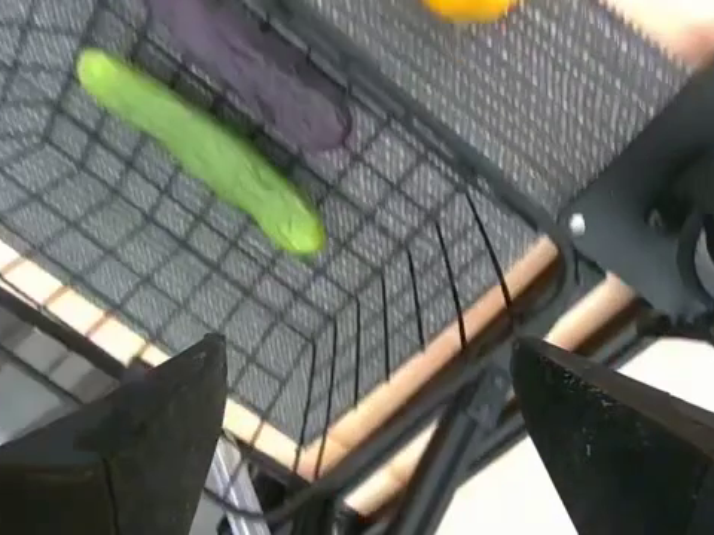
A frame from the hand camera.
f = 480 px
Grasp planning: width of the green cucumber at (213, 155)?
Options: 1.3 in | 0.6 in
-> 1.3 in
Estimate how far from the lens the green cucumber at (213, 155) is.
Options: 16.7 in | 10.6 in
-> 10.6 in
Report the longest visible dimension of the green cucumber at (213, 155).
Options: 10.3 in | 4.2 in | 2.6 in | 6.6 in
-> 6.6 in
